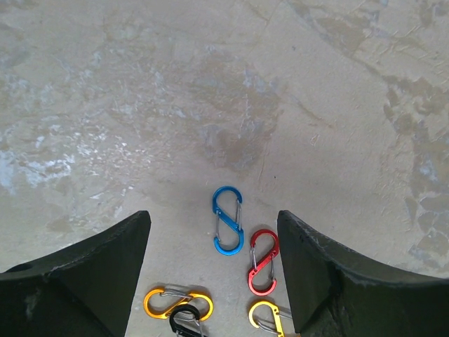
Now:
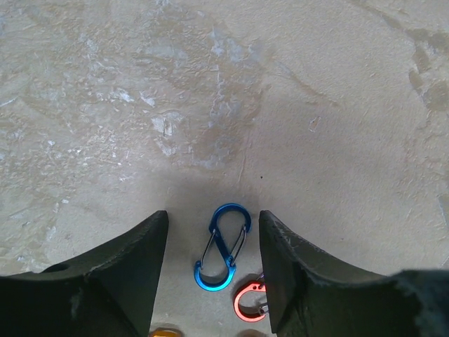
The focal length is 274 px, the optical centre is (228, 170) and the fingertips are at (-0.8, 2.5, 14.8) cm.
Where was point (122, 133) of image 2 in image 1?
[175, 140]
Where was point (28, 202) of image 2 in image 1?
[104, 187]
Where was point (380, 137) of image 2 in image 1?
[362, 151]
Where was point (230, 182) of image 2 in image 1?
[252, 180]
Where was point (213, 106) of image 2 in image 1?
[242, 123]
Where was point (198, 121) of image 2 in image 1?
[231, 133]
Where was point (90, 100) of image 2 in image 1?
[154, 115]
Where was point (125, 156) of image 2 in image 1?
[177, 157]
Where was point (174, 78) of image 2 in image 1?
[215, 102]
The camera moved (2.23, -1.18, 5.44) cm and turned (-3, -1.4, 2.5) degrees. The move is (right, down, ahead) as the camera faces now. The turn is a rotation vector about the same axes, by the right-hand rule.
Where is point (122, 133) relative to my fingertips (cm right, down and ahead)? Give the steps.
Same point in image 1: (175, 140)
Lens distortion: small
Corrected for the turn = (175, 140) rotated by (3, 1.4, -2.5) degrees = (180, 128)
Shift in x = 180 - 122 = 58 px
Pixels from centre = 180 - 228 = -48 px
Depth = (focal length × move right - pixels from centre × move ahead) / shift = (274 × 2.23 - (-48) × 5.44) / 58 = (611.02 - (-261.12)) / 58 = 872.14 / 58 = 15.0 cm
Right of the camera = (x - centre x) × depth / focal length = (122 - 228) × 15.0 / 274 = -5.8 cm
Down from the camera = (y - centre y) × depth / focal length = (133 - 170) × 15.0 / 274 = -2.0 cm
Offset = (right, down, depth) - fingertips = (-5.8, -2.0, 15.0) - (-0.8, 2.5, 14.8) = (-5.0, -4.5, 0.2) cm
Would the fingertips close on that exact spot? no
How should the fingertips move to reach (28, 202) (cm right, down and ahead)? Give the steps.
Same point in image 1: (104, 187)
Lens distortion: small
Corrected for the turn = (104, 187) rotated by (3, 1.4, -2.5) degrees = (113, 178)
Shift in x = 113 - 28 = 85 px
Pixels from centre = 113 - 228 = -115 px
Depth = (focal length × move right - pixels from centre × move ahead) / shift = (274 × 2.23 - (-115) × 5.44) / 85 = (611.02 - (-625.6)) / 85 = 1236.62 / 85 = 14.5 cm
Right of the camera = (x - centre x) × depth / focal length = (28 - 228) × 14.5 / 274 = -10.6 cm
Down from the camera = (y - centre y) × depth / focal length = (202 - 170) × 14.5 / 274 = 1.7 cm
Offset = (right, down, depth) - fingertips = (-10.6, 1.7, 14.5) - (-0.8, 2.5, 14.8) = (-9.8, -0.8, -0.3) cm
Would the fingertips close on that exact spot? no
